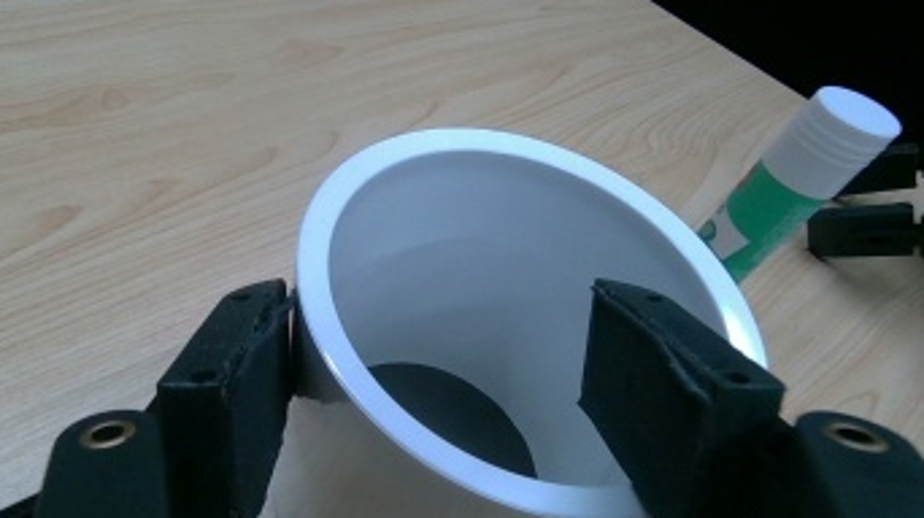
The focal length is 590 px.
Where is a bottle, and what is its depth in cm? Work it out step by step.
Position in the image: (844, 128)
Edges: (767, 150), (821, 203)
Size in the image = √((821 - 767)² + (203 - 150)²) = 76 px
Actual size ≈ 2.4 cm
Depth = focal length × actual size / size in the image = 590 × 2.4 / 76 = 18.6 cm
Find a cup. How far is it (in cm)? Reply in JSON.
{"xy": [471, 225], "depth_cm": 14.3}
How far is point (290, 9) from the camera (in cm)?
34.0
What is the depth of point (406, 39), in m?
0.35
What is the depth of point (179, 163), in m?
0.24
